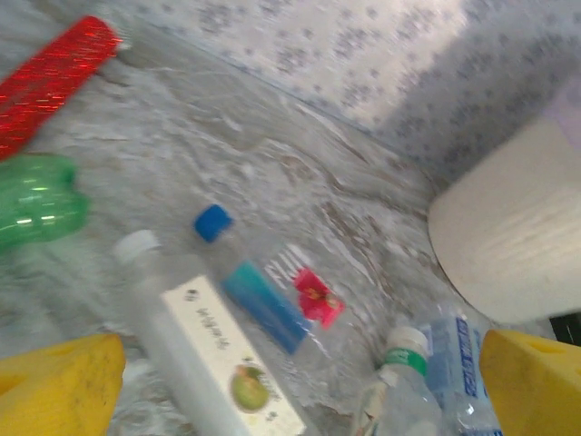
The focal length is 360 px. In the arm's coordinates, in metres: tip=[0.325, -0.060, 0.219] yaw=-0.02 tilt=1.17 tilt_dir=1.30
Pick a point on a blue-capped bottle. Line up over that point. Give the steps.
Blue-capped bottle: pixel (259, 291)
Where the gripper would land: (141, 433)
Error right in the picture ≈ 0.057 m
Error up in the picture ≈ 0.099 m
Picture right, in the arm's axes = (cos(yaw), sin(yaw)) = (cos(-0.02), sin(-0.02)) = (1.000, -0.020)
Picture up, in the arm's axes = (-sin(yaw), cos(yaw)) = (0.020, 1.000)
Move = error right × picture right + error up × picture up = 0.057 × (1.000, -0.020) + 0.099 × (0.020, 1.000) = (0.059, 0.098) m
Target = tip + move = (0.325, -0.060) + (0.059, 0.098) = (0.384, 0.038) m
Length of the move = √(0.059² + 0.098²) = 0.114 m
Lined up before the move (within 0.02 m)? 0.114 ≥ 0.02, so no
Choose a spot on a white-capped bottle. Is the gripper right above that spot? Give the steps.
White-capped bottle: pixel (182, 337)
Where the gripper would land: (141, 433)
Error right in the picture ≈ 0.002 m
Error up in the picture ≈ 0.048 m
Picture right, in the arm's axes = (cos(yaw), sin(yaw)) = (cos(-0.02), sin(-0.02)) = (1.000, -0.020)
Picture up, in the arm's axes = (-sin(yaw), cos(yaw)) = (0.020, 1.000)
Move = error right × picture right + error up × picture up = 0.002 × (1.000, -0.020) + 0.048 × (0.020, 1.000) = (0.003, 0.048) m
Target = tip + move = (0.325, -0.060) + (0.003, 0.048) = (0.328, -0.012) m
Length of the move = √(0.003² + 0.048²) = 0.048 m
Lined up (within 0.02 m)? 0.048 ≥ 0.02, so no
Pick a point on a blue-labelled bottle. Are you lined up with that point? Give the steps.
Blue-labelled bottle: pixel (458, 359)
Where the gripper would land: (141, 433)
Error right in the picture ≈ 0.264 m
Error up in the picture ≈ 0.073 m
Picture right, in the arm's axes = (cos(yaw), sin(yaw)) = (cos(-0.02), sin(-0.02)) = (1.000, -0.020)
Picture up, in the arm's axes = (-sin(yaw), cos(yaw)) = (0.020, 1.000)
Move = error right × picture right + error up × picture up = 0.264 × (1.000, -0.020) + 0.073 × (0.020, 1.000) = (0.265, 0.068) m
Target = tip + move = (0.325, -0.060) + (0.265, 0.068) = (0.590, 0.008) m
Length of the move = √(0.265² + 0.068²) = 0.274 m
Lined up (within 0.02 m)? 0.274 ≥ 0.02, so no
